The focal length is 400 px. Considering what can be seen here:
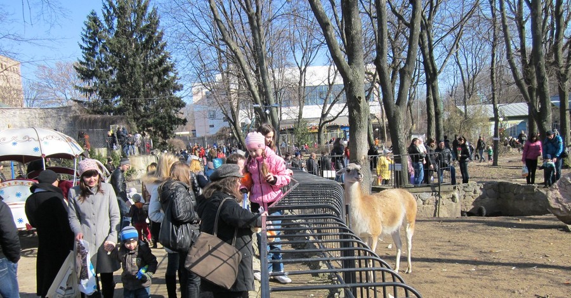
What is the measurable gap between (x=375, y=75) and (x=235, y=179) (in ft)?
74.3

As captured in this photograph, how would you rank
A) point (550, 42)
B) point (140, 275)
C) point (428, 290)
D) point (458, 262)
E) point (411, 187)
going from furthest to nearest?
point (550, 42), point (411, 187), point (458, 262), point (428, 290), point (140, 275)

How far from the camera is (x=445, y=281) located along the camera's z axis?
5.57 m

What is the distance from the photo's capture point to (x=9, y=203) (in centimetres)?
719

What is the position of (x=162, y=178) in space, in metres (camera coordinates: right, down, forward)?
(-1.38, 0.33, 4.50)

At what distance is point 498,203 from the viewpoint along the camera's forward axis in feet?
44.5

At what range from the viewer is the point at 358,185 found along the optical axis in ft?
19.0

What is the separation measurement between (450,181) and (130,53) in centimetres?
2627

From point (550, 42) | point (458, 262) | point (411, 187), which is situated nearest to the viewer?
point (458, 262)

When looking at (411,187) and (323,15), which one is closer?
(323,15)

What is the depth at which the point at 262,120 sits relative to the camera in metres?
14.9

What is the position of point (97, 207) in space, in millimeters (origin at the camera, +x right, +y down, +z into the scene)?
(-2025, 625, 4332)

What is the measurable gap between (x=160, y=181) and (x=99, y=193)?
65 centimetres

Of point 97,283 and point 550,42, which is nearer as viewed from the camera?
point 97,283

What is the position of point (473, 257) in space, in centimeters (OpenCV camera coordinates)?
(313, 180, 670)

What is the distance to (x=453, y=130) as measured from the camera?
35.6 metres

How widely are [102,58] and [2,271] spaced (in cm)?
3143

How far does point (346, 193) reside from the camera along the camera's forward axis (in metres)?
5.70

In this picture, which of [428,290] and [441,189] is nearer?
[428,290]

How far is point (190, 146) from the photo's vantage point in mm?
43844

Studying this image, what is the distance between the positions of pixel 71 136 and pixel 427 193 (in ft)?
85.0

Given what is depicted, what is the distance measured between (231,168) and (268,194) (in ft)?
4.60

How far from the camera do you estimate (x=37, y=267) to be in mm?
4723
